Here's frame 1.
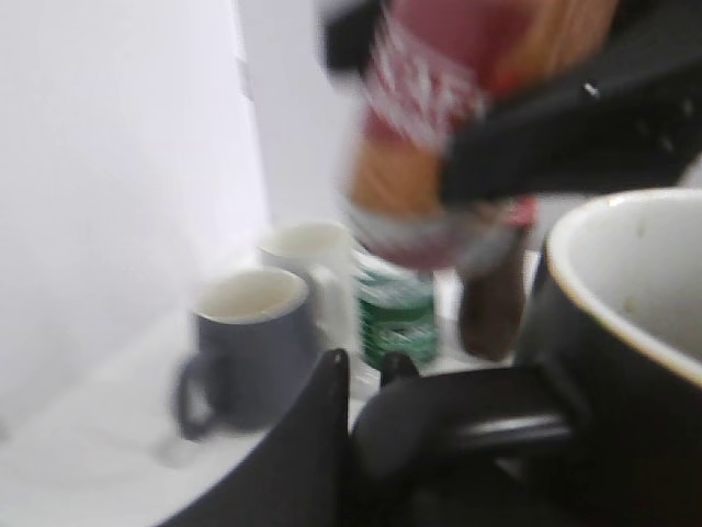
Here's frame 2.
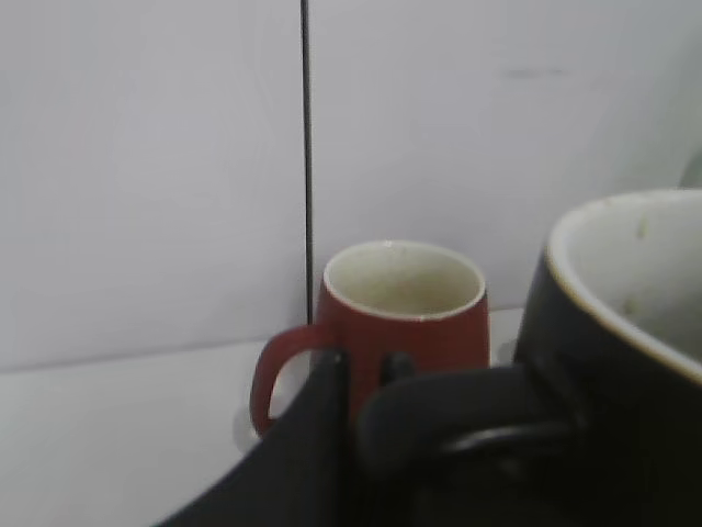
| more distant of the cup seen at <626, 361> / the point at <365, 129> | point at <365, 129> |
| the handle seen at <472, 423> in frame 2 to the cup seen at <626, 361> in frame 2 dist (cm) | 2.0 |
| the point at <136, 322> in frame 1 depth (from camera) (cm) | 50.1 |
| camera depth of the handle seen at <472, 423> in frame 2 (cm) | 6.9 |
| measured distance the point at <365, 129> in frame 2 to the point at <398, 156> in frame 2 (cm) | 2.8 |
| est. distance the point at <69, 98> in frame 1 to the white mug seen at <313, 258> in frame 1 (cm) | 22.6 |
